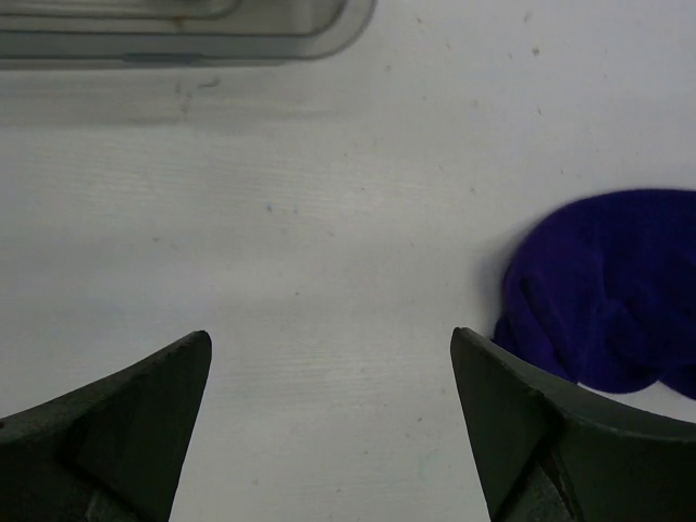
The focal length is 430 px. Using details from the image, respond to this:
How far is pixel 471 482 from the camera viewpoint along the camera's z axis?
1.183ft

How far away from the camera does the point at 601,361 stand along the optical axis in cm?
35.0

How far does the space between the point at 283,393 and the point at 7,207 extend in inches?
8.40

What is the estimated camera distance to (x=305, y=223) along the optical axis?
0.304 metres

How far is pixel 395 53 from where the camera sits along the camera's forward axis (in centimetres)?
31.0

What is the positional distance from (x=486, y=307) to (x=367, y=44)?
0.223 metres

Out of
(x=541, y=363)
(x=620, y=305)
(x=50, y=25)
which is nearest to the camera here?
(x=50, y=25)

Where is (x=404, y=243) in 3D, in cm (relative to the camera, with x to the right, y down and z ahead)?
(3.7, -1.6, 32.5)

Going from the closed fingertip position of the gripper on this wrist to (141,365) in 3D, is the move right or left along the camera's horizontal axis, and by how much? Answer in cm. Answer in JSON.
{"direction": "left", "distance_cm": 4.7}

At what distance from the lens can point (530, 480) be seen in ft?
0.284

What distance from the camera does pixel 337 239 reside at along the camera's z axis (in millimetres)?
312

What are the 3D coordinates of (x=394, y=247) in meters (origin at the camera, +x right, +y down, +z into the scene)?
(0.030, -0.013, 0.323)

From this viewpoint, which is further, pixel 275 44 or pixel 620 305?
pixel 620 305

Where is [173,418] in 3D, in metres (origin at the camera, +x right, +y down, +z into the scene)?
(-0.050, 0.042, 0.115)

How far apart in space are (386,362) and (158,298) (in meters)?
0.172

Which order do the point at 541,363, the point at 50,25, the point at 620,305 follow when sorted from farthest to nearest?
the point at 620,305
the point at 541,363
the point at 50,25

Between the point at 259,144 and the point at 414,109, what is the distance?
0.390 ft

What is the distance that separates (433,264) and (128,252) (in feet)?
0.713

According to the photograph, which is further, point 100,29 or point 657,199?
point 657,199

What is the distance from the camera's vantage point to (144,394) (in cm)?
9.8

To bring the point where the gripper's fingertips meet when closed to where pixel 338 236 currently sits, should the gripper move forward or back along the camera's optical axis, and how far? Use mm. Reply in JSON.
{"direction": "forward", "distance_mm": 163}

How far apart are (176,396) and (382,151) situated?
9.51 inches

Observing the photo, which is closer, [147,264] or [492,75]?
[147,264]

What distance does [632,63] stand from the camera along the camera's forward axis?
14.32 inches

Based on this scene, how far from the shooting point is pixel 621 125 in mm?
367

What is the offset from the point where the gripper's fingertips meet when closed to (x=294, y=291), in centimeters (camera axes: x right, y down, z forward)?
(-3.6, -0.5, 15.9)

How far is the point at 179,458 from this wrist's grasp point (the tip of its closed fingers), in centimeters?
5.9
